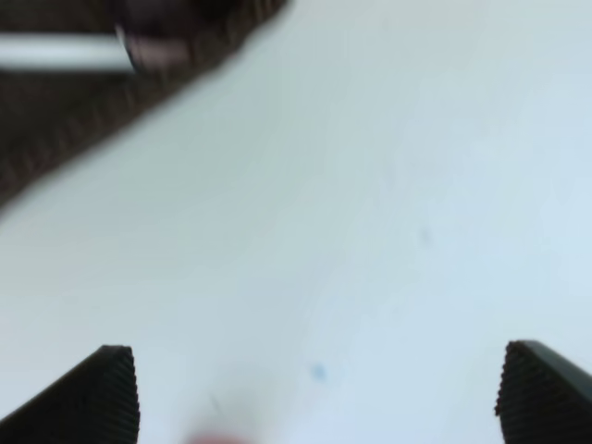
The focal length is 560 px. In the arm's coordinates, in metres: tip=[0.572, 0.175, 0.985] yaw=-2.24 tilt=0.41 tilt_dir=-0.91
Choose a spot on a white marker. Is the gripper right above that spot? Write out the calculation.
White marker: pixel (60, 53)
Going straight down, the gripper lands at: (265, 268)
Offset right in the picture ≈ -0.129 m
Offset up in the picture ≈ 0.140 m
Picture right, in the arm's axes = (cos(yaw), sin(yaw)) = (cos(-2.24), sin(-2.24)) = (-0.620, -0.784)
Picture up, in the arm's axes = (-sin(yaw), cos(yaw)) = (0.784, -0.620)
Move = offset right × picture right + offset up × picture up = -0.129 × (-0.620, -0.784) + 0.140 × (0.784, -0.620) = (0.190, 0.014) m
Target = tip + move = (0.572, 0.175) + (0.190, 0.014) = (0.762, 0.189) m
Length of the move = √(0.190² + 0.014²) = 0.191 m
Lined up (within 0.02 m)? 0.191 ≥ 0.02, so no
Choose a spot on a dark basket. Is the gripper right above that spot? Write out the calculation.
Dark basket: pixel (55, 129)
Going straight down, the gripper lands at: (265, 268)
Offset right in the picture ≈ -0.134 m
Offset up in the picture ≈ 0.093 m
Picture right, in the arm's axes = (cos(yaw), sin(yaw)) = (cos(-2.24), sin(-2.24)) = (-0.620, -0.784)
Picture up, in the arm's axes = (-sin(yaw), cos(yaw)) = (0.784, -0.620)
Move = offset right × picture right + offset up × picture up = -0.134 × (-0.620, -0.784) + 0.093 × (0.784, -0.620) = (0.156, 0.047) m
Target = tip + move = (0.572, 0.175) + (0.156, 0.047) = (0.728, 0.222) m
Length of the move = √(0.156² + 0.047²) = 0.163 m
Lined up (within 0.02 m)? 0.163 ≥ 0.02, so no
